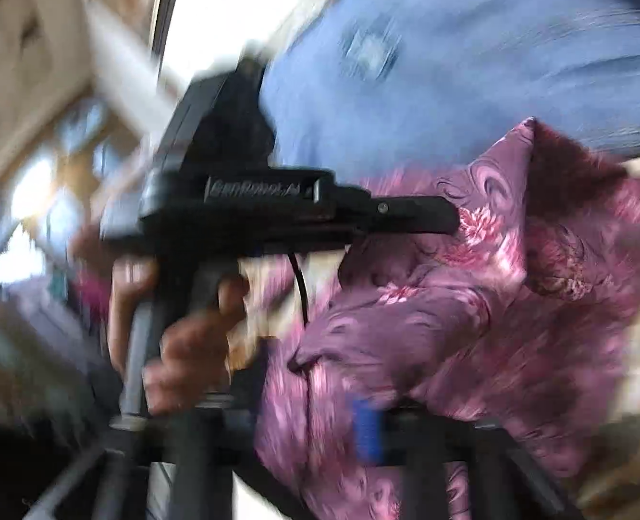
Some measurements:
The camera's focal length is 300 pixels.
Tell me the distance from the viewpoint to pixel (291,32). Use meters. 0.765 meters
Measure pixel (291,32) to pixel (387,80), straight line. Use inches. 22.6 inches
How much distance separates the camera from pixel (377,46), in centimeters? 42.3 centimeters
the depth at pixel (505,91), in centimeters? 30.5 centimeters
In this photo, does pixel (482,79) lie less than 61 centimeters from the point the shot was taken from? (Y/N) Y
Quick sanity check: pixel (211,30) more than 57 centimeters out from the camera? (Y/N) Y
